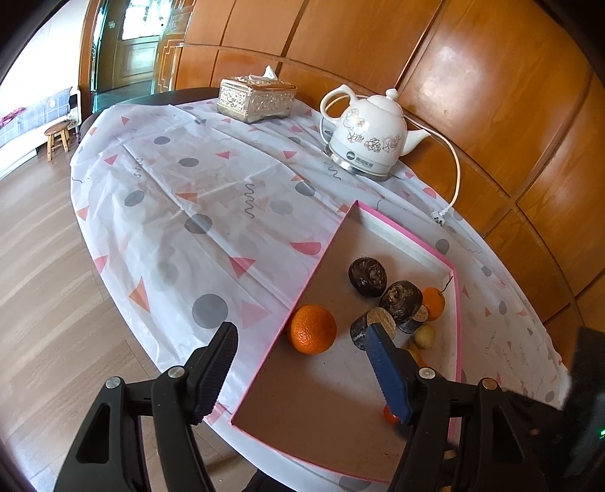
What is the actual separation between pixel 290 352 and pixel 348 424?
0.256ft

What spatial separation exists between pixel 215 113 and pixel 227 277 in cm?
45.6

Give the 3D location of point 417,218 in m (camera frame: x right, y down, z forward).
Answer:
(0.201, -0.077, 0.359)

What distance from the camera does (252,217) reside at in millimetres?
259

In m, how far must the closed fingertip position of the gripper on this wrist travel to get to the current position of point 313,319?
0.03

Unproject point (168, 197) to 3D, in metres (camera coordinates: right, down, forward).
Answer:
(-0.156, -0.077, 0.236)

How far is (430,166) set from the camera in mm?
460

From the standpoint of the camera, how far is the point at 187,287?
0.18 metres

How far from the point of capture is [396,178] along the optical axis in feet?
1.61

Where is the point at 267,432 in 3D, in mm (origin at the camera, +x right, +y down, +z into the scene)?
(-23, 119, 130)

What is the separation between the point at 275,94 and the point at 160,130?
268 millimetres

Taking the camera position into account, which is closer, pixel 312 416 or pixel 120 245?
pixel 312 416

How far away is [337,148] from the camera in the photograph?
1.391ft

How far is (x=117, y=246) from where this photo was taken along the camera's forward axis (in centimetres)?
18.9

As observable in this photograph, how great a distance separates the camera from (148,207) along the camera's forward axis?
0.710 feet

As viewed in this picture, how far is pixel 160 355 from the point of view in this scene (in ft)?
0.53

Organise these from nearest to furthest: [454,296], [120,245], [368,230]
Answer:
[120,245], [454,296], [368,230]

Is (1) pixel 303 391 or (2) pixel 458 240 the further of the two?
(2) pixel 458 240

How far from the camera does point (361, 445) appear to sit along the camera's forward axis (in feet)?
0.46

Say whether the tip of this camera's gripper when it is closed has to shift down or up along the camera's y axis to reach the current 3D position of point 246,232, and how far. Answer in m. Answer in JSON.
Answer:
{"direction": "up", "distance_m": 0.067}

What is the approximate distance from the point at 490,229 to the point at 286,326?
0.56 metres

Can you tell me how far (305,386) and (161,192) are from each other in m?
0.26

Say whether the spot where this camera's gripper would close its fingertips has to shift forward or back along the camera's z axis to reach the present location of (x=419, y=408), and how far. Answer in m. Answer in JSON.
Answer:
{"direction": "back", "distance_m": 0.073}

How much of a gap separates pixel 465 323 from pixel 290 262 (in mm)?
275

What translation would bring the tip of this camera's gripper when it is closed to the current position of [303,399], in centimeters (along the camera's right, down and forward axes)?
(0.2, 6.9, 2.3)

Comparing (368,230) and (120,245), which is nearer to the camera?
(120,245)

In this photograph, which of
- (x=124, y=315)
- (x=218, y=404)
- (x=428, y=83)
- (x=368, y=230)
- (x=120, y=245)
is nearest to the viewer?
(x=218, y=404)
